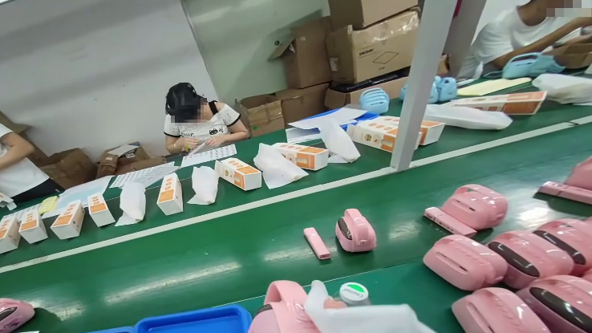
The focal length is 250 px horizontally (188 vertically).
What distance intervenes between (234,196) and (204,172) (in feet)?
0.68

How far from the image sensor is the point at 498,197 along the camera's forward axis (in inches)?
26.45

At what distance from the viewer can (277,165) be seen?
1.05 m

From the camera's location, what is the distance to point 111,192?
1103mm

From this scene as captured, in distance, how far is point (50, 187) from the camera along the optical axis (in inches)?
50.70

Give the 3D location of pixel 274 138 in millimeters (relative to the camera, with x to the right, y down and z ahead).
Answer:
(-276, -434, 3248)

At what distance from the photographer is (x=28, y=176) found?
121.7 centimetres

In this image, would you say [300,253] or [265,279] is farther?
[300,253]

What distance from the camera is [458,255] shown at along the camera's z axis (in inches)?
20.85

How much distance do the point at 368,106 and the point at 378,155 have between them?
1.656ft

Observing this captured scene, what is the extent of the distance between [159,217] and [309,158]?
2.153 ft

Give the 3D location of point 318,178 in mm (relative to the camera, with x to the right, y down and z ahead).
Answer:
(79, 64, 1032)

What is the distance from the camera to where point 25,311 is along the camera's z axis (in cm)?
43.0

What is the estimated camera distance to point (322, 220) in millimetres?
771

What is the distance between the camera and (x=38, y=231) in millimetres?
768

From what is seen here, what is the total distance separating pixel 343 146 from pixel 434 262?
673 mm

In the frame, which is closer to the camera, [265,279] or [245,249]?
[265,279]

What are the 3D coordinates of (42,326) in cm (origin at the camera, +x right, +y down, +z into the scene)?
(-66.4, 55.4, 41.7)

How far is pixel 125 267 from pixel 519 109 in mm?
1566

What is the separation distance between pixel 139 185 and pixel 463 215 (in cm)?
111.0
